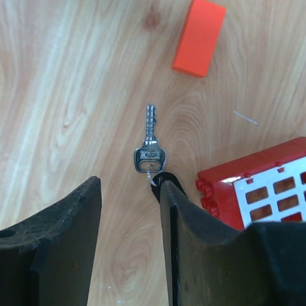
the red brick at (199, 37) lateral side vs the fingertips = right
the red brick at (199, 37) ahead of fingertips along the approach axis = 10cm
